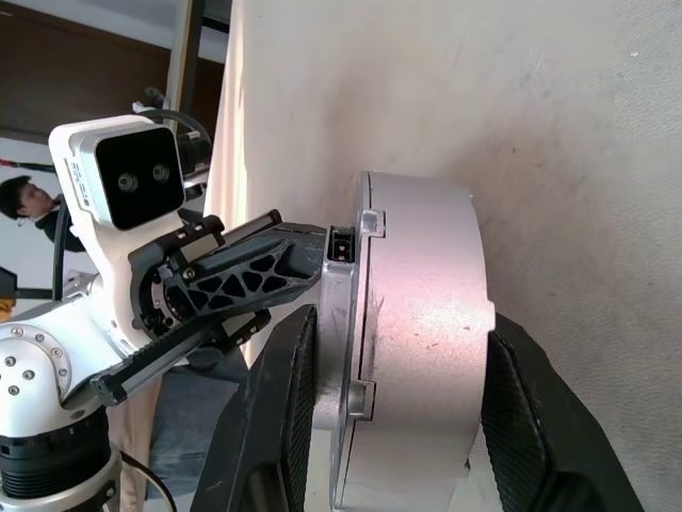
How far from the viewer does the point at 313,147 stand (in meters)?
0.297

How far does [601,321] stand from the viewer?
106mm

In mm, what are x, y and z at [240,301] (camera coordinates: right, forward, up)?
(-33, 147, -16)

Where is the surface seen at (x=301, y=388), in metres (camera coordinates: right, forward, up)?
(-0.006, 0.071, -0.023)

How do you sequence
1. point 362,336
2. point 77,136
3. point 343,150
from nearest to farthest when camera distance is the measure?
point 362,336 → point 77,136 → point 343,150

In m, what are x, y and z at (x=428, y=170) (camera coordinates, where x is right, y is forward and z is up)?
(0.040, 0.180, 0.037)

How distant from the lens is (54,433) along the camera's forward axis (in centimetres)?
22.4

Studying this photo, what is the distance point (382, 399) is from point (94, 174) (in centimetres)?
13.9

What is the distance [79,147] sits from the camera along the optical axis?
0.516 feet

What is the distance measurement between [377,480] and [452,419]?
0.071 feet

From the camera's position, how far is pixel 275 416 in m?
0.065

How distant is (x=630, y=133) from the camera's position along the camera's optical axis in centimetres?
10.4

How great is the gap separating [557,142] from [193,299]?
134 mm

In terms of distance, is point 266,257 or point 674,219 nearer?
point 674,219

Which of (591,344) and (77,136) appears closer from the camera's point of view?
(591,344)

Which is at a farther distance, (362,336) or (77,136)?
(77,136)

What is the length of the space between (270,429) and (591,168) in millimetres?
105

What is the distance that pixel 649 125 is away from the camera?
0.330 ft

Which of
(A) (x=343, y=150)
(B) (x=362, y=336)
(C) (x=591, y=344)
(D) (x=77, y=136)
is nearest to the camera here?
(B) (x=362, y=336)

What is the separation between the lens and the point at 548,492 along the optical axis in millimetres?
62

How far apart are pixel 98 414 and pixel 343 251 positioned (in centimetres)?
23.0

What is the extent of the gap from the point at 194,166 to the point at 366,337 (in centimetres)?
16.4

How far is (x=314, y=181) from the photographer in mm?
290
